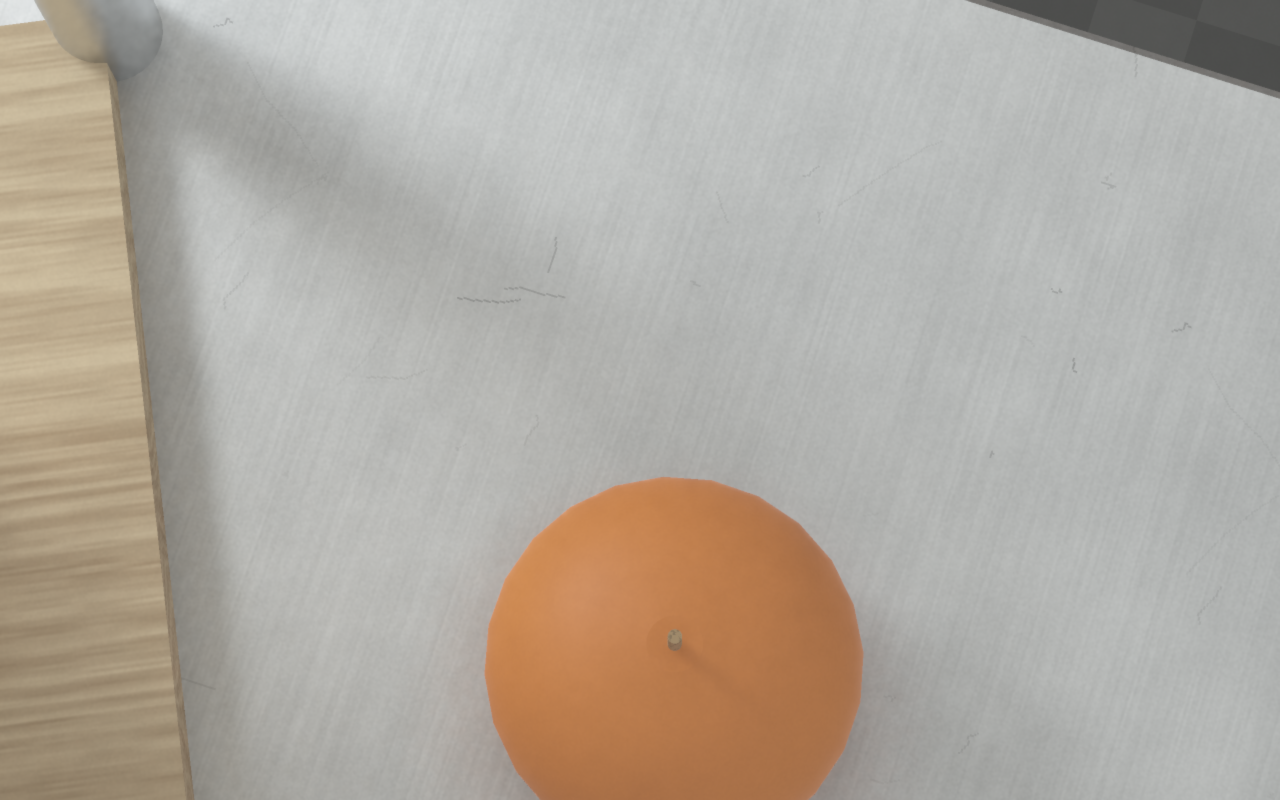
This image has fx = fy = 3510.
[request] Tell me how far into the scene the spot at (853, 545) sits, measured from the camera. (in inches) A rough figure will do.
[reply] 27 inches
[request] Tell me how far into the scene the spot at (1198, 170) sits, measured from the camera. (in inches) A rough figure will do.
[reply] 28 inches
[request] Tell me how far into the scene the spot at (517, 582) sits, measured from the camera. (in inches) A rough figure will do.
[reply] 25 inches
[request] Tell me how far into the scene the spot at (214, 26) sits, measured from the camera. (in inches) A rough figure will do.
[reply] 28 inches
